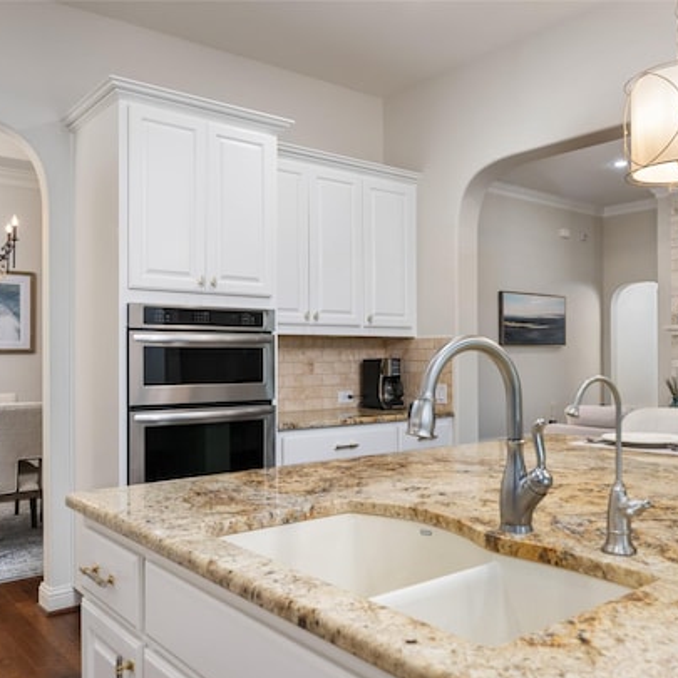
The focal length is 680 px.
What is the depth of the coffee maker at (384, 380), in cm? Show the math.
Endpoints: (382, 357), (382, 410)
Physical size ≈ 33.5 cm
Size in the image = 410 − 357 = 53 px
Depth = focal length × physical size / size in the image = 680 × 33.5 / 53 = 429.8 cm
